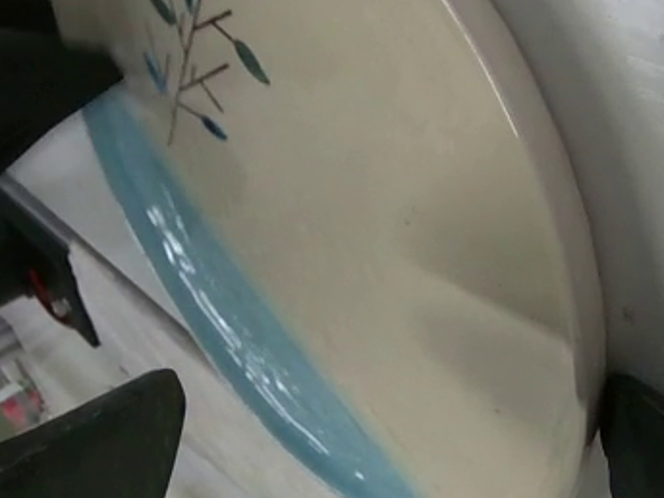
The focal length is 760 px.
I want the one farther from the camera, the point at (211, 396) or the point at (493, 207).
point at (211, 396)

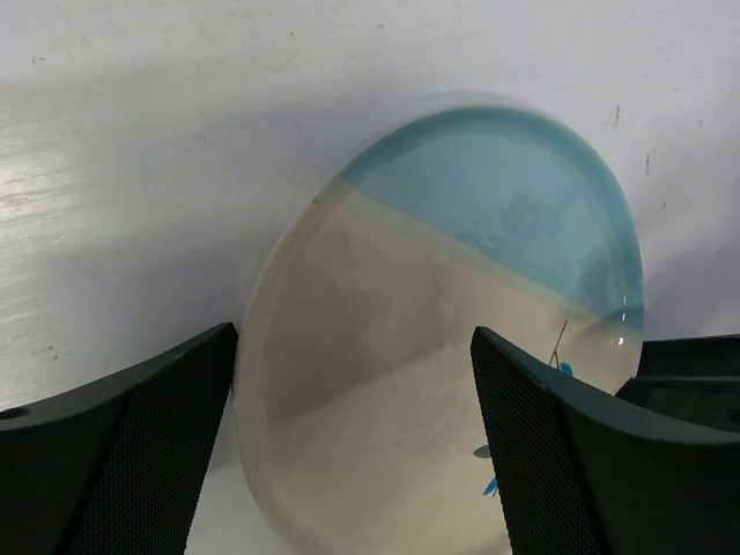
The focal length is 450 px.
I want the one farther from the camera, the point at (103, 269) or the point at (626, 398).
point at (626, 398)

